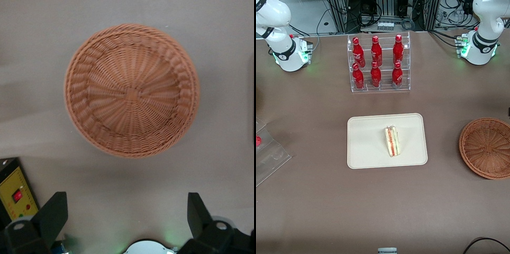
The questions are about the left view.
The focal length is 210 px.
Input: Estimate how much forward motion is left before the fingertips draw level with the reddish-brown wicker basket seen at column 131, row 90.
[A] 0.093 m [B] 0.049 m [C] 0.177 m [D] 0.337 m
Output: D
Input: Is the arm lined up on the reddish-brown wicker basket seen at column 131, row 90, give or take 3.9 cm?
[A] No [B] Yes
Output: A
